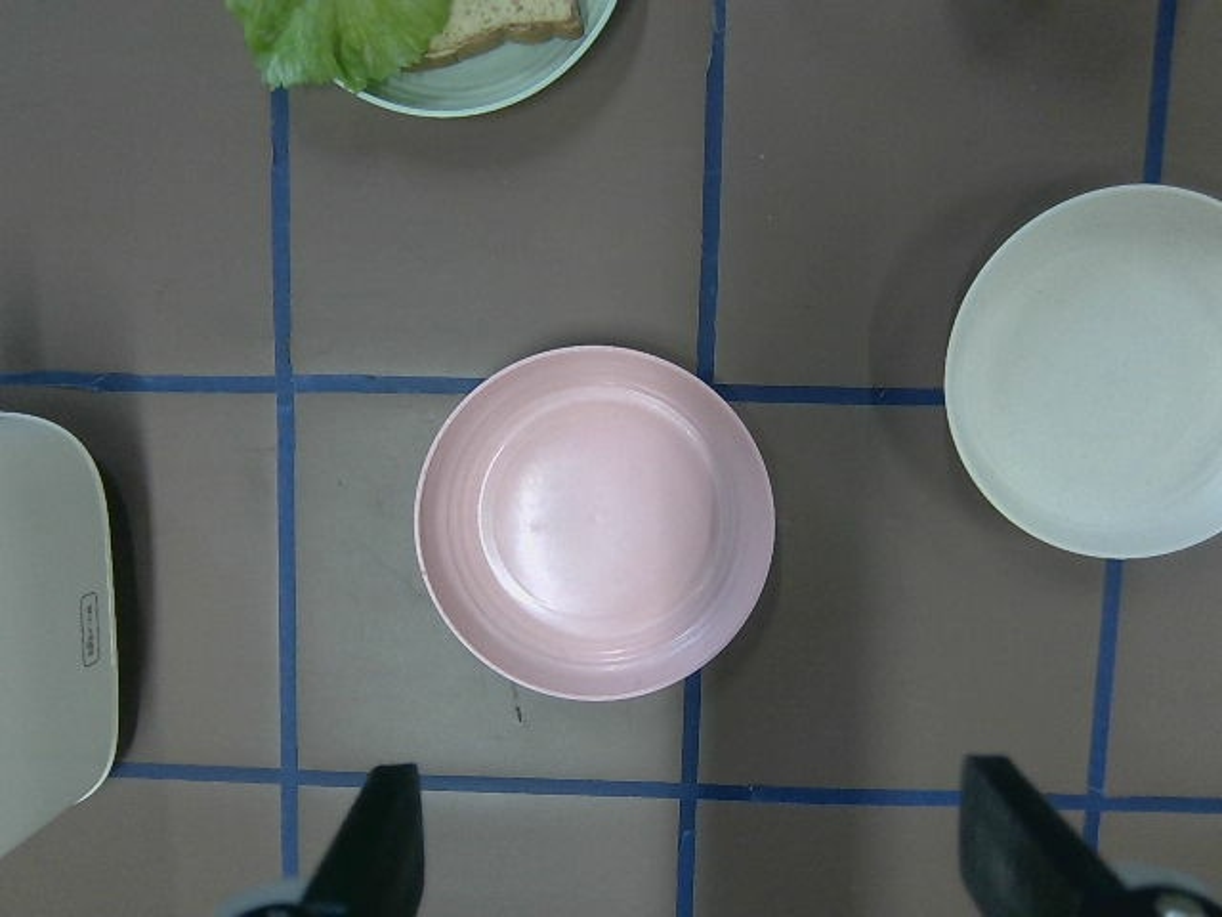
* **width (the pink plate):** 0.201 m
